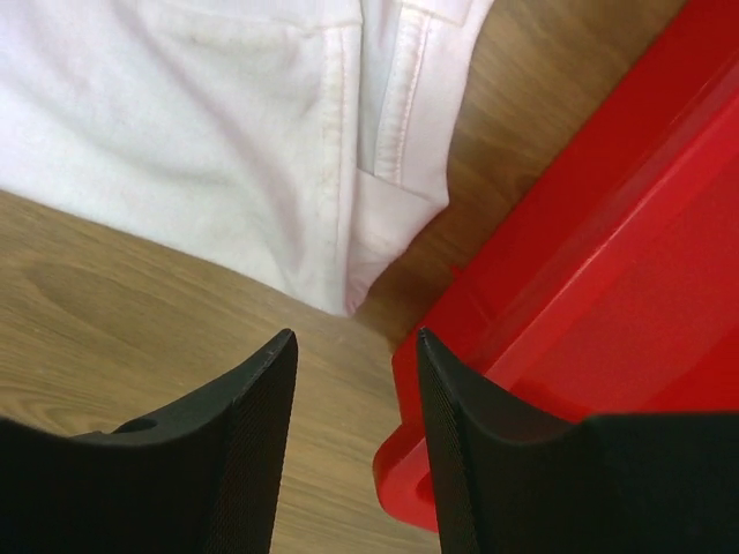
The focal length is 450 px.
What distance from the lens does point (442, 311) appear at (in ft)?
0.66

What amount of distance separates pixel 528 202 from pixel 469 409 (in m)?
0.13

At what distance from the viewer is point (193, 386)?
0.715ft

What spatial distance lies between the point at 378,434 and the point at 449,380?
0.541 feet

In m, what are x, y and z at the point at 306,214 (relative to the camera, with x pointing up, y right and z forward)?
(0.025, -0.025, 0.171)

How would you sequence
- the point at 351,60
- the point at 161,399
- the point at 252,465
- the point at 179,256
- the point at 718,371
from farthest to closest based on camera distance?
the point at 718,371 > the point at 161,399 > the point at 179,256 > the point at 351,60 > the point at 252,465

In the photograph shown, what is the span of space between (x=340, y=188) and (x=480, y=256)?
0.229 feet

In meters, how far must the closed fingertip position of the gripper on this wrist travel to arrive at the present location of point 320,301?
0.04

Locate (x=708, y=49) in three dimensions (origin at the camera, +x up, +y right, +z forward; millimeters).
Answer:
(72, 104, 139)

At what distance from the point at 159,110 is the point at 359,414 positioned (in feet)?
0.56

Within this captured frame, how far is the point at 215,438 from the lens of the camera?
7.4 centimetres

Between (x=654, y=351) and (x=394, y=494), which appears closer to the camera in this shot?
(x=394, y=494)

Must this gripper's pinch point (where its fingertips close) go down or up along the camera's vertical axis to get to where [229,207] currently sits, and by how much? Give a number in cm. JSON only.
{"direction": "up", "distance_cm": 4.6}

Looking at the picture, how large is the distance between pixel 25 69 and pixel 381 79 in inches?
4.45

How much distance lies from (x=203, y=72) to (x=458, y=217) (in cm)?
11.3

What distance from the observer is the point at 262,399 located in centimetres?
10.3

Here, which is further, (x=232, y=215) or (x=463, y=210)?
(x=463, y=210)

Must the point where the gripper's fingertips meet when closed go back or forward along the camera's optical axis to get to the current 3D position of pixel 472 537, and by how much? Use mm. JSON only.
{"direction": "back", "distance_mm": 78}

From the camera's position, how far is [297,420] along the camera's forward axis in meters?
0.24

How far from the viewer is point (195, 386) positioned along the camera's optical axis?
0.22m

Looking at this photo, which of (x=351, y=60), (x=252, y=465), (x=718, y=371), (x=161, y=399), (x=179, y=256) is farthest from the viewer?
(x=718, y=371)

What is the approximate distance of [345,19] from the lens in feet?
0.49

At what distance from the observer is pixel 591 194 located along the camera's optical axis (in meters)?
0.15

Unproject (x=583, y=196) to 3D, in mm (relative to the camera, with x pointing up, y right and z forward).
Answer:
(29, 73, 157)

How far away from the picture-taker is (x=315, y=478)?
259 mm

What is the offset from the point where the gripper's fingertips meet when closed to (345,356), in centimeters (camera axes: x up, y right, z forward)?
(-1.8, -0.7, 7.3)

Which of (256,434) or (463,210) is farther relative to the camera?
(463,210)
